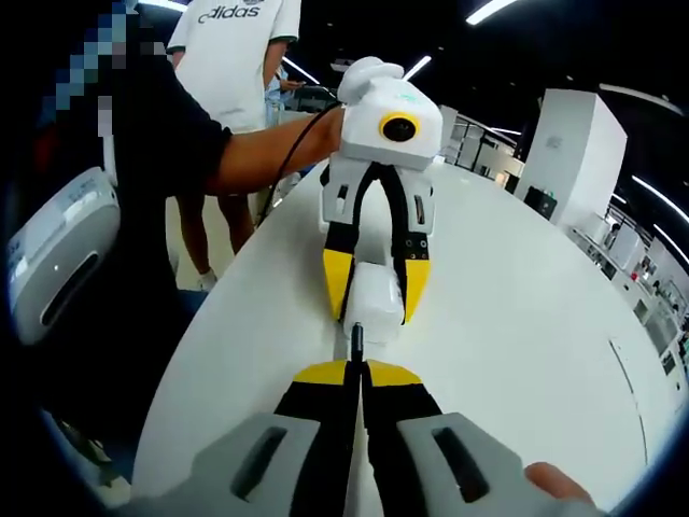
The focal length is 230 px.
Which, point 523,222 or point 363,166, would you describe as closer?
point 363,166

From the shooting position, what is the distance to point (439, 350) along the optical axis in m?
0.159

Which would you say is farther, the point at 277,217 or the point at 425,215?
the point at 277,217

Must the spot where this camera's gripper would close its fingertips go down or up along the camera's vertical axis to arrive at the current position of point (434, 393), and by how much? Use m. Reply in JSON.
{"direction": "down", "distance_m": 0.031}

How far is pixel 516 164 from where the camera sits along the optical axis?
455.8 centimetres

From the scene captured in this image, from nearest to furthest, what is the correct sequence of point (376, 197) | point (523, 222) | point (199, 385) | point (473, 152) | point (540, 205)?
point (199, 385) < point (376, 197) < point (523, 222) < point (540, 205) < point (473, 152)

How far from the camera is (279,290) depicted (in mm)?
177

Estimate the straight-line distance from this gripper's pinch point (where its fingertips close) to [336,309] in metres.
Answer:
0.047

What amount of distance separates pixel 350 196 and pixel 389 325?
9.9cm

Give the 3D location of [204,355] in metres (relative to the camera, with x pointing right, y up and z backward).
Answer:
(-0.097, -0.059, -0.113)

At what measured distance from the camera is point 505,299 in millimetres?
232

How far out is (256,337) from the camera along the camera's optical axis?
137mm

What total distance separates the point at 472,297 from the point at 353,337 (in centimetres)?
16.0

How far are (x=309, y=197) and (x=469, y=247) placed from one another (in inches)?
10.59

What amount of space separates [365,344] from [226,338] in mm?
96

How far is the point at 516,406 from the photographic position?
11.8cm

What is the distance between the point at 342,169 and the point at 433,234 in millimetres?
211

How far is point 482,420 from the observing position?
0.110m

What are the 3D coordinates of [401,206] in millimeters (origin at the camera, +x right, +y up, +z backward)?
(36, 46, -179)

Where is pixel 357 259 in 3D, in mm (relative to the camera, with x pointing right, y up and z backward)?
(1, 4, -238)

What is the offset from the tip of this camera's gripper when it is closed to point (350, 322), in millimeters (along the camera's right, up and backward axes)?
(-15, 17, -16)

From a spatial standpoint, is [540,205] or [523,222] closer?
[523,222]

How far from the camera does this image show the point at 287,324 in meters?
0.152

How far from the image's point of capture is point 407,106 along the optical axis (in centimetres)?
10.3

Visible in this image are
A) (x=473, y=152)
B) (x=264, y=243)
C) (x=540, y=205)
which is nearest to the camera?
(x=264, y=243)

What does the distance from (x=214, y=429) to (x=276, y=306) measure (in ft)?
0.335

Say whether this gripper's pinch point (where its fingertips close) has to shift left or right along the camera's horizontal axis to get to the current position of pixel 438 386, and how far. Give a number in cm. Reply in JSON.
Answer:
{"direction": "right", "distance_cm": 4.4}
